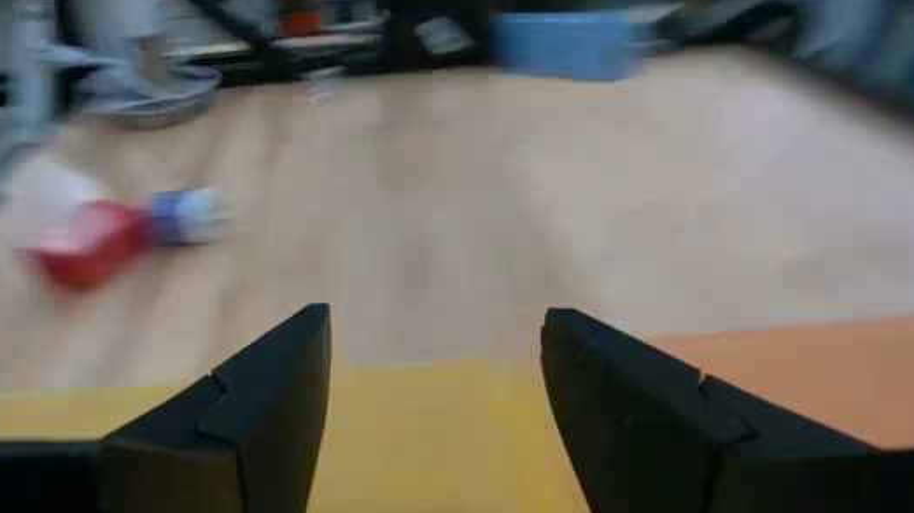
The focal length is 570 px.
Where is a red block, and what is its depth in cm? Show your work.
Position in the image: (93, 244)
Endpoints: (49, 277), (135, 211)
Size in pixels = sqrt((135 - 49)**2 + (277 - 211)**2) = 108 px
True size ~ 6.0 cm
Depth = focal length * true size / size in pixels = 570 * 6.0 / 108 = 31.7 cm
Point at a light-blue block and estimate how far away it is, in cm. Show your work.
Position in the image: (554, 44)
Endpoints: (496, 46), (634, 46)
Size in pixels = 634 - 496 = 138 px
True size ~ 13.5 cm
Depth = focal length * true size / size in pixels = 570 * 13.5 / 138 = 55.8 cm
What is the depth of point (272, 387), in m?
0.071
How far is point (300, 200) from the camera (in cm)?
40.0
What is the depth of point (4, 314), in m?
0.315
